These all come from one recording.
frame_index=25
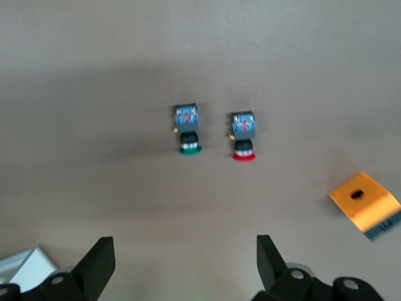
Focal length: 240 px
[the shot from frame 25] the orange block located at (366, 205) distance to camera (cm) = 38.6
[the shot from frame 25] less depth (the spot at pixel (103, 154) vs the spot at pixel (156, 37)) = spot at pixel (156, 37)
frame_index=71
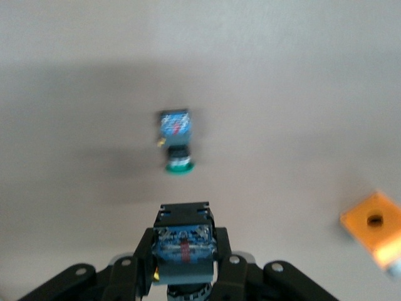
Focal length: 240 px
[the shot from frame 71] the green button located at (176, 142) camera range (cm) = 29.0
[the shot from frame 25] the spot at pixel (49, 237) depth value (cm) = 48.6
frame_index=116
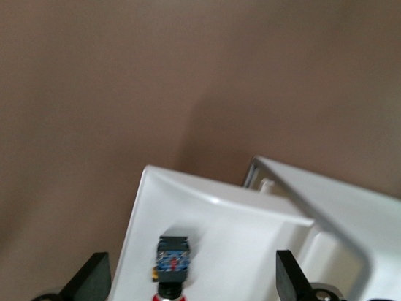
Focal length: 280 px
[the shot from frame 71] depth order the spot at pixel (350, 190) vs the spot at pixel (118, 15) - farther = spot at pixel (350, 190)
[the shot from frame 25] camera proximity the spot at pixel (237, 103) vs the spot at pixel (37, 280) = spot at pixel (237, 103)
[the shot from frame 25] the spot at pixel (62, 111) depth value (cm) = 38.5
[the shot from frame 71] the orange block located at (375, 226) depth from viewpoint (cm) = 34.2
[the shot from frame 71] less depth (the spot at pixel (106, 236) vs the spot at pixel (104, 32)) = spot at pixel (104, 32)
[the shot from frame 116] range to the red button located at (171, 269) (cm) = 29.0
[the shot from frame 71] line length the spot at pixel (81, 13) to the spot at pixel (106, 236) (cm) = 30.0
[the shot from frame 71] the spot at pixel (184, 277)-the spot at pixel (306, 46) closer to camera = spot at pixel (184, 277)
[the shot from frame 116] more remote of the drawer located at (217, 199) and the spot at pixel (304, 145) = spot at pixel (304, 145)
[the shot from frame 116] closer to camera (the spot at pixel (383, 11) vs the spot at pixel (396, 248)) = spot at pixel (396, 248)
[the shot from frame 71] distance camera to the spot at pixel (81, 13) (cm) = 25.5
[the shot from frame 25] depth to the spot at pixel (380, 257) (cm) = 52.1
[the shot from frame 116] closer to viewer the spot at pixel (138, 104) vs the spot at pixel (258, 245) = spot at pixel (258, 245)
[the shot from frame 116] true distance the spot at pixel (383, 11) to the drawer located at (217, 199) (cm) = 41.5
